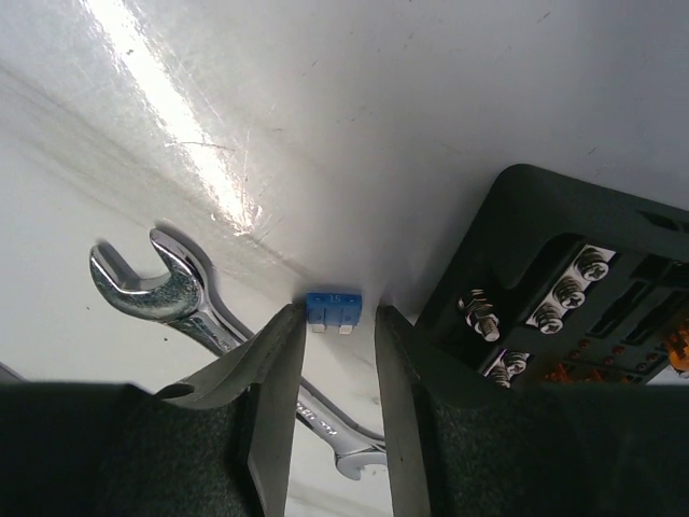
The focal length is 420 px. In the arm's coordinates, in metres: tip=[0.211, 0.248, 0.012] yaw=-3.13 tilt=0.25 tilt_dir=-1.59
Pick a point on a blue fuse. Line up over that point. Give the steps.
Blue fuse: at (336, 309)
Going straight down, the gripper lands at: (331, 312)
Offset right in the image ≈ 0.002 m
Offset up in the image ≈ 0.004 m
Image right, in the arm's axes = (cos(yaw), sin(yaw)) = (cos(-3.13), sin(-3.13)) = (-1.000, -0.012)
Image up, in the arm's axes = (-sin(yaw), cos(yaw)) = (0.012, -1.000)
Move = offset right × image right + offset up × image up = 0.002 × (-1.000, -0.012) + 0.004 × (0.012, -1.000) = (-0.002, -0.004) m
Target = tip + move = (0.211, 0.248) + (-0.002, -0.004) = (0.209, 0.244) m
Length of the move = √((-0.002)² + (-0.004)²) = 0.004 m
Lined up before moving (within 0.02 m)? 0.004 < 0.02, so yes
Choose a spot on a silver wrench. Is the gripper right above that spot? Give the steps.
Silver wrench: at (173, 298)
Going straight down, the gripper lands at: (331, 312)
Offset right in the image ≈ -0.052 m
Offset up in the image ≈ 0.011 m
Image right, in the arm's axes = (cos(yaw), sin(yaw)) = (cos(-3.13), sin(-3.13)) = (-1.000, -0.012)
Image up, in the arm's axes = (-sin(yaw), cos(yaw)) = (0.012, -1.000)
Move = offset right × image right + offset up × image up = -0.052 × (-1.000, -0.012) + 0.011 × (0.012, -1.000) = (0.052, -0.010) m
Target = tip + move = (0.211, 0.248) + (0.052, -0.010) = (0.263, 0.238) m
Length of the move = √(0.052² + (-0.010)²) = 0.053 m
Lined up (within 0.02 m)? 0.053 ≥ 0.02, so no
